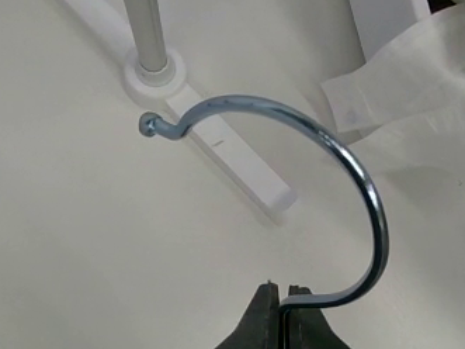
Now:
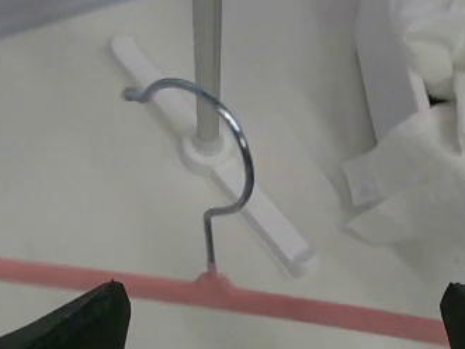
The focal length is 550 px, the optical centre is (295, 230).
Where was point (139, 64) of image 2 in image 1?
out of view
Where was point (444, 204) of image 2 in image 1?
[450, 139]
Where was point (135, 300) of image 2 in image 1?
[92, 274]
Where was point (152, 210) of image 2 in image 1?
[97, 160]
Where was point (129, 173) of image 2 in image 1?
[63, 116]
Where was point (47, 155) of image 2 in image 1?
out of view
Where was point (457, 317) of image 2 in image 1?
on the gripper
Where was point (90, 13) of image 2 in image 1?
out of view
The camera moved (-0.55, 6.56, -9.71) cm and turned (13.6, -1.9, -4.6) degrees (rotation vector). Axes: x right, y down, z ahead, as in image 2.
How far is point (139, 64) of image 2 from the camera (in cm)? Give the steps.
In image 1: out of view, so can't triangulate
Depth: about 67.8 cm
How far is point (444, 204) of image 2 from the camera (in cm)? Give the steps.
In image 1: (450, 139)
Lens distortion: small
Corrected for the turn = (450, 139) rotated by (-13.6, 1.9, 4.6) degrees = (470, 284)
Parallax in y = 284 - 204 = 80 px
Pixels from centre = 284 - 230 = 54 px
Depth = (focal length * move down - pixels from centre * move ahead) / parallax = (550 * 6.56 - 54 * (-9.71)) / 80 = (3608 - (-524.34)) / 80 = 4132.34 / 80 = 51.7 cm
